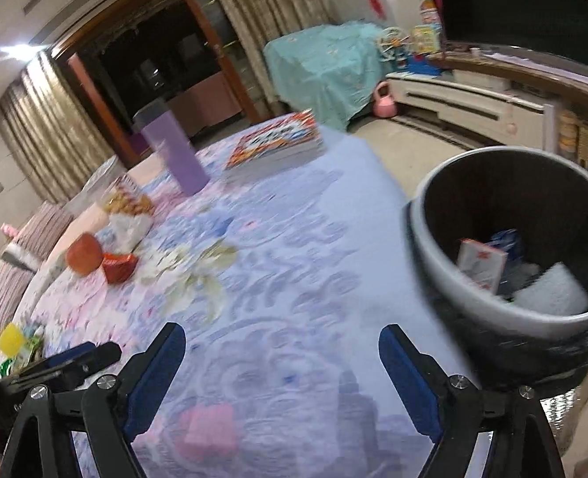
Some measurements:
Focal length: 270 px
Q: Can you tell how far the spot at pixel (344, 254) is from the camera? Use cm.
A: 21.6 cm
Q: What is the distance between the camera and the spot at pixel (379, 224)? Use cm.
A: 22.3 cm
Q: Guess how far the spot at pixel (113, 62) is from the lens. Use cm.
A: 237.6 cm
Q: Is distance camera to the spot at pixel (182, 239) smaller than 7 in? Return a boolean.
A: false
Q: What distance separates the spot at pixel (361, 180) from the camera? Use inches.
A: 11.6 in
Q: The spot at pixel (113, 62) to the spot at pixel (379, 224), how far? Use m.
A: 3.951 m
